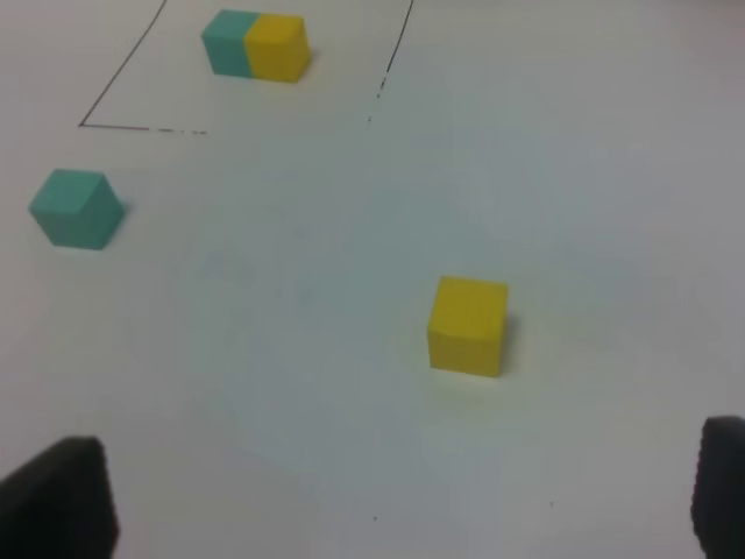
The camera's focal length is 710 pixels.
The approach-axis offset between the TCP and the loose teal cube at (76,209) is 36.1 cm.
Measured at the fingertips, my distance to the loose yellow cube at (467,325) is 27.0 cm.
Laterally, the loose teal cube at (76,209) lies away from the gripper tips by 18.9 cm left.
